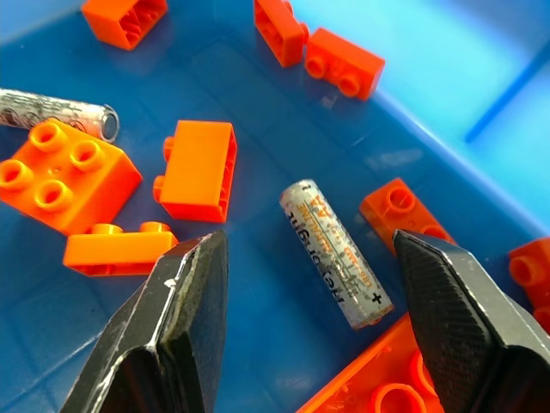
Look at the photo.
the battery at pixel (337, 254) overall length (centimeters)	5
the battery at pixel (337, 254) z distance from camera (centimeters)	11
